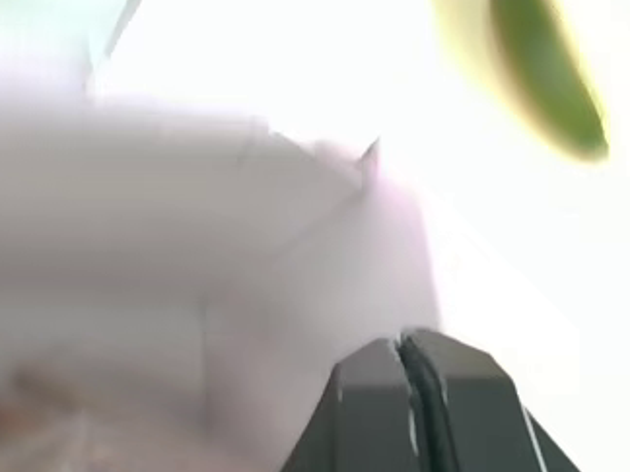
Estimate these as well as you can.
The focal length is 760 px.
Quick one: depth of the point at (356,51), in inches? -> around 5.7 in
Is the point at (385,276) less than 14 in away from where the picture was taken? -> yes
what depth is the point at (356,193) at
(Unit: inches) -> around 7.3 in
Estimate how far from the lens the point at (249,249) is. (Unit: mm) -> around 209 mm
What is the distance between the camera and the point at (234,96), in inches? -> around 6.1 in
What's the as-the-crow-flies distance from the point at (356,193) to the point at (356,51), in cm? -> around 4.7 cm
